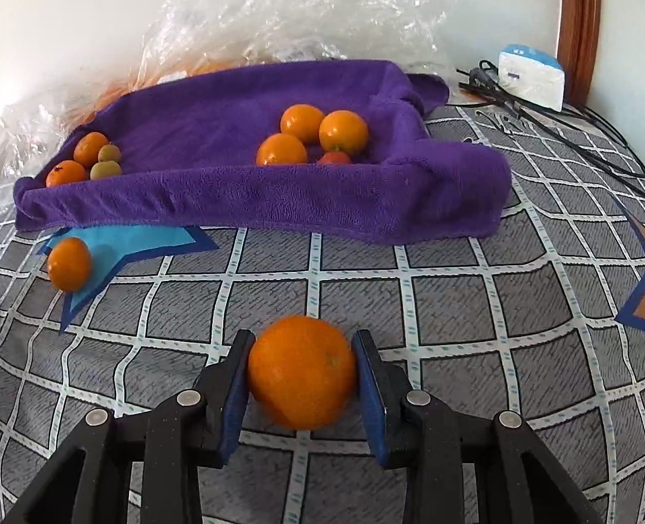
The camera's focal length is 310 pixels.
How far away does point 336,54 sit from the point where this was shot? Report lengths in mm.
291 mm
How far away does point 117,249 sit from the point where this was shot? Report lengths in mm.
173 mm
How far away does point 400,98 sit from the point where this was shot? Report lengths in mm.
198 mm
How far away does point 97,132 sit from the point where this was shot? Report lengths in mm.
237 mm
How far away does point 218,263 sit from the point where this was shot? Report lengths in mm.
158 mm
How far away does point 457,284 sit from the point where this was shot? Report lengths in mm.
136 mm
